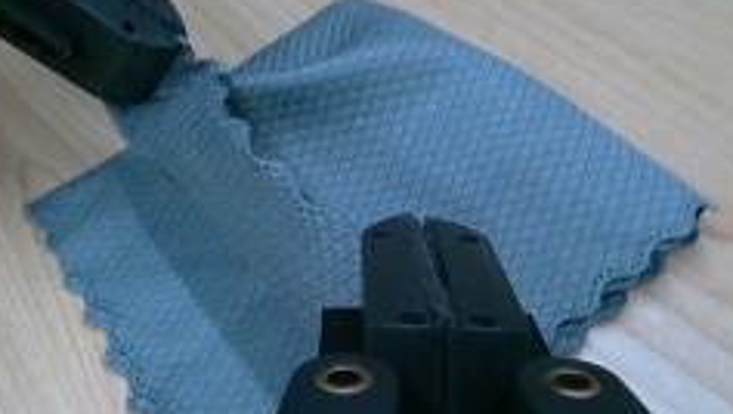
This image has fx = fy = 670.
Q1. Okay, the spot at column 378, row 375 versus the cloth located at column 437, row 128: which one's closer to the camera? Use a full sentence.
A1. In this photo, of the spot at column 378, row 375 and the cloth located at column 437, row 128, the one closer to the camera is the spot at column 378, row 375.

